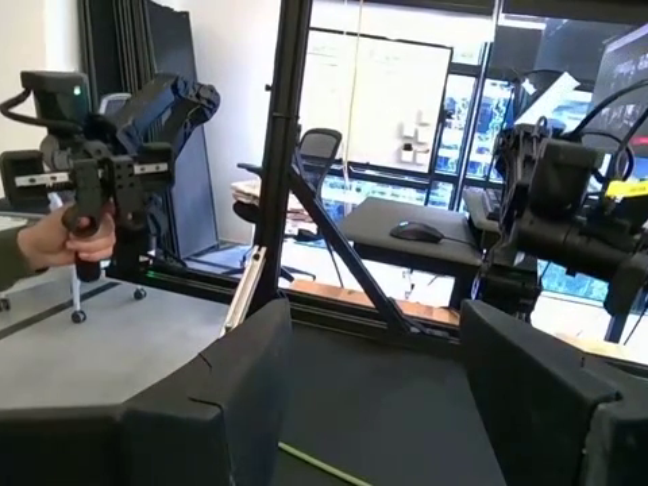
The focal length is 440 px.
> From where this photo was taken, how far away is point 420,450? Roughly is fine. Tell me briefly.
It's roughly 0.4m from the lens.
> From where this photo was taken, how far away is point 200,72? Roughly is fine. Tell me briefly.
It's roughly 3.2m from the lens.
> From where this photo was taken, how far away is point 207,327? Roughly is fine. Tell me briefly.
It's roughly 2.4m from the lens.
